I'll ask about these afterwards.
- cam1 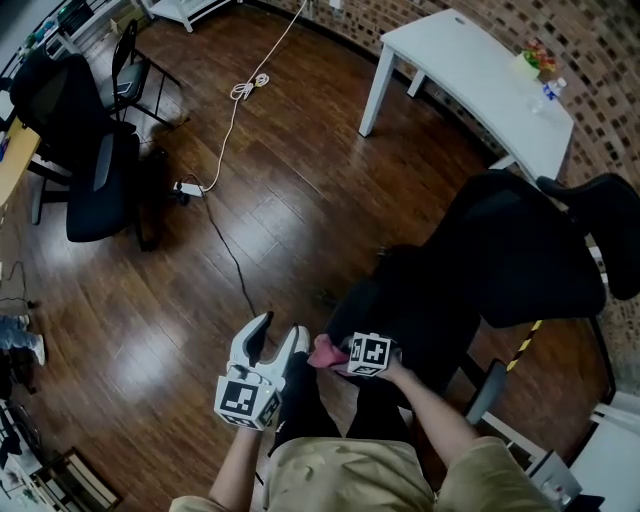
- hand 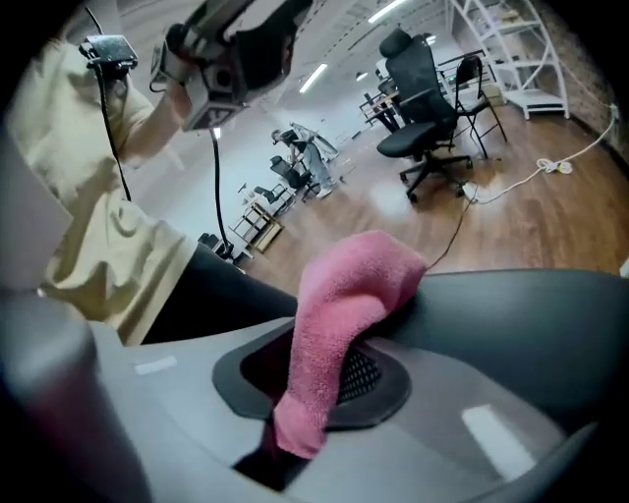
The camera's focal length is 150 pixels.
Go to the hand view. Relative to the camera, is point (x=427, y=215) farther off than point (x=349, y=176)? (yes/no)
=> no
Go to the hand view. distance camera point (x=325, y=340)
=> Close to 6.8 centimetres.
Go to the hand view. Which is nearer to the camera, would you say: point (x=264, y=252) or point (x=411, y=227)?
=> point (x=411, y=227)
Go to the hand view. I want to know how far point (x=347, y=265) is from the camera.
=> Maybe 8.4 centimetres.
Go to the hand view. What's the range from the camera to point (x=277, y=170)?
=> Looks like 274.3 centimetres.
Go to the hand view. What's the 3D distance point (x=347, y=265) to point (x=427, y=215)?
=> Looks like 106.4 centimetres.
